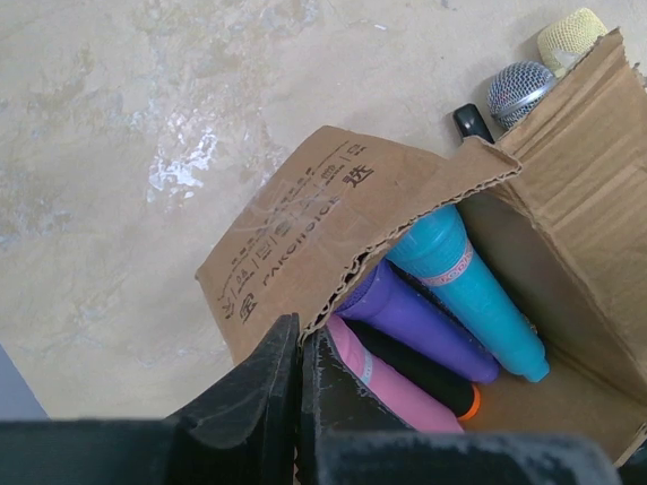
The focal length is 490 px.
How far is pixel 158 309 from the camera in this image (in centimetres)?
42.5

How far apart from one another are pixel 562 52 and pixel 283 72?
0.21m

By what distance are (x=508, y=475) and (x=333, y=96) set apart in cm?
38.7

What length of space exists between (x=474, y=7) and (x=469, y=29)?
1.7 centimetres

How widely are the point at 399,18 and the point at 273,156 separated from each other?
5.83 inches

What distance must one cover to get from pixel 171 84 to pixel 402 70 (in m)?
0.19

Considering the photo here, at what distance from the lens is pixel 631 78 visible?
179 mm

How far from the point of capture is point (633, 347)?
25.4cm

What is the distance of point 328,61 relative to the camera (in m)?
0.39

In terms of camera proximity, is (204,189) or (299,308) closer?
(299,308)

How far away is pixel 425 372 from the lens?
0.34 meters

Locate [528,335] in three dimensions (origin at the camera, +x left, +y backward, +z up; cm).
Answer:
(-13.3, -31.3, -6.0)

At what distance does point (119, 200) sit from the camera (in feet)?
1.35

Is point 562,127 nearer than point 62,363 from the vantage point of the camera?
Yes

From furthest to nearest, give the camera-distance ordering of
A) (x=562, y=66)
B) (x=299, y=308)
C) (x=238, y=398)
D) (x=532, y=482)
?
1. (x=562, y=66)
2. (x=299, y=308)
3. (x=238, y=398)
4. (x=532, y=482)

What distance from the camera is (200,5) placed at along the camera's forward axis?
0.39 meters

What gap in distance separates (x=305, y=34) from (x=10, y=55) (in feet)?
0.79

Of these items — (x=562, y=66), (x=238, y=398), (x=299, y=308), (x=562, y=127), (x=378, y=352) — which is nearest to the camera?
(x=238, y=398)

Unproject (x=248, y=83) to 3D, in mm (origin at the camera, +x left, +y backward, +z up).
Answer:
(61, -395, 129)

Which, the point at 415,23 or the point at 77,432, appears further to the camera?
the point at 415,23

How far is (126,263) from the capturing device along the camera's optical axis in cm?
42.0

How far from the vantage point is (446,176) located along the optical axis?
16.1 cm

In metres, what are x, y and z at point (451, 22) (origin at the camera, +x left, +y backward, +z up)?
(-0.101, -0.383, 0.174)
